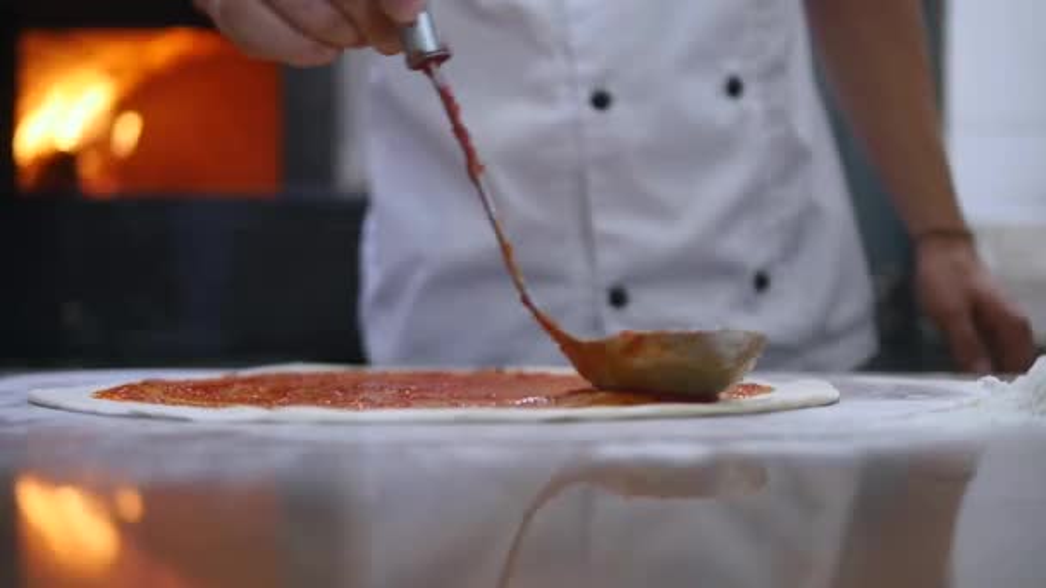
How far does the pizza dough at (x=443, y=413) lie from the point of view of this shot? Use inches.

About 31.2 inches

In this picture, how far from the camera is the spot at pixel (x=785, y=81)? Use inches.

About 43.3 inches

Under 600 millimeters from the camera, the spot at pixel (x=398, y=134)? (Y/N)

N

